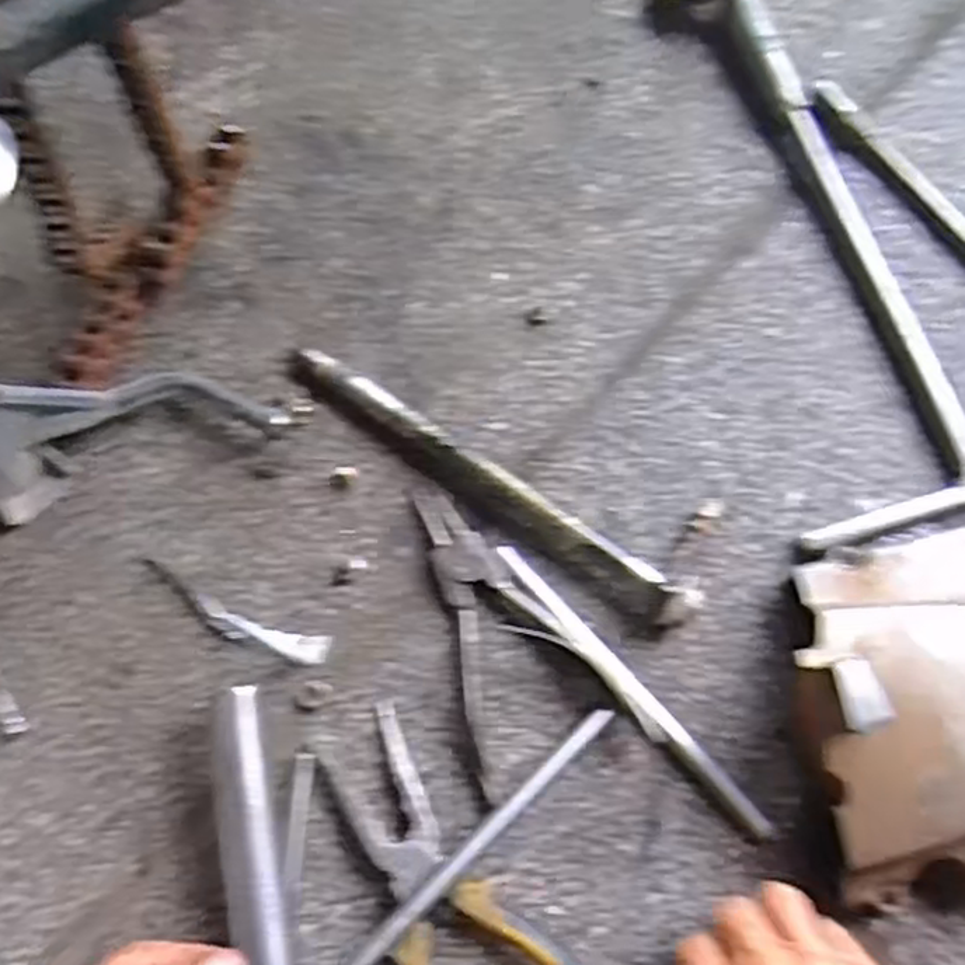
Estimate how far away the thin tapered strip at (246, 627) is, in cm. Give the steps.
Edges: (143, 563), (331, 647)
Real size ≈ 10.0 cm
Apparent size = √((331 − 143)² + (647 − 563)²) = 206 px
Focal length ≈ 950 px
Depth = focal length × real size ÷ apparent size = 950 × 10.0 ÷ 206 = 46.1 cm
